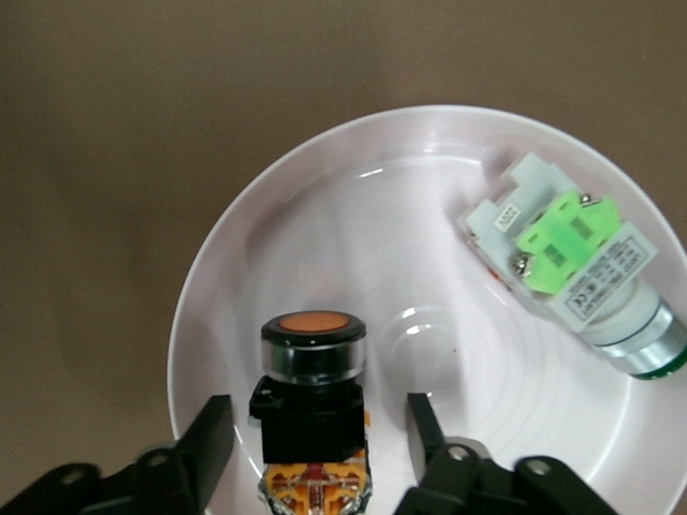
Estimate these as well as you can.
Operator: How far apart are pixel [644, 263] and the orange switch at pixel [312, 412] in real space, point to point?
Robot: 112 mm
Operator: How far apart are pixel [470, 381] and pixel [68, 468] in real space, point to point?
Robot: 129 mm
Operator: How far apart are pixel [449, 420] and pixel [47, 444] in real space, point to point?
Robot: 152 mm
Operator: How far apart are pixel [586, 432] and pixel [142, 208] in real space, point to point?
Robot: 187 mm
Operator: Checking: how far is the orange switch at pixel [312, 412] from my camera right now?
Robot: 128 mm
Operator: Which is the closer of the two, pixel [142, 208] or pixel [644, 263]?
Robot: Pixel [644, 263]
